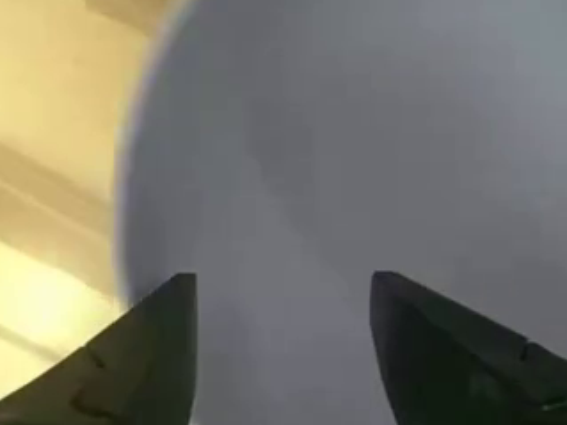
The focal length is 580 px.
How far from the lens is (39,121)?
16.8 cm

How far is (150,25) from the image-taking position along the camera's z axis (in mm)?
152

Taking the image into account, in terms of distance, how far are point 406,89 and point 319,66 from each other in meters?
0.02

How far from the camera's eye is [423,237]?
0.567ft

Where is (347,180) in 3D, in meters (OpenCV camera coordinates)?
(0.017, -0.009, 0.163)

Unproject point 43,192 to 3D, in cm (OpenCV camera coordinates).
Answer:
(-7.8, -0.6, 18.1)

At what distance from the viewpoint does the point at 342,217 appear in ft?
0.55

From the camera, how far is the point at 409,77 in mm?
151

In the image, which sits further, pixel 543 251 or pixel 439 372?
pixel 543 251

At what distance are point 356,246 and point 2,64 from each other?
11.7 cm

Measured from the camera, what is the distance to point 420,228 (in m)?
0.17

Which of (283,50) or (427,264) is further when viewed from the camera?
(427,264)

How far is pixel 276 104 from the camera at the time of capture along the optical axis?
0.482 feet

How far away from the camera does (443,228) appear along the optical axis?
172mm

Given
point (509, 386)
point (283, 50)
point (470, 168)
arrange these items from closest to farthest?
1. point (509, 386)
2. point (283, 50)
3. point (470, 168)

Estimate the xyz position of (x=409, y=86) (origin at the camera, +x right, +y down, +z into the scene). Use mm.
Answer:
(32, -33, 152)

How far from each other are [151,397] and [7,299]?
163mm

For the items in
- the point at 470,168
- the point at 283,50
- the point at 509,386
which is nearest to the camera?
the point at 509,386

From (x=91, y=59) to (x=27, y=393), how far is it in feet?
0.39

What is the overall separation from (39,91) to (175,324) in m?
0.11

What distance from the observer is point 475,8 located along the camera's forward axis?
0.14 m

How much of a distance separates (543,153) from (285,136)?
0.227 ft

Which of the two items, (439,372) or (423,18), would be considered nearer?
(439,372)
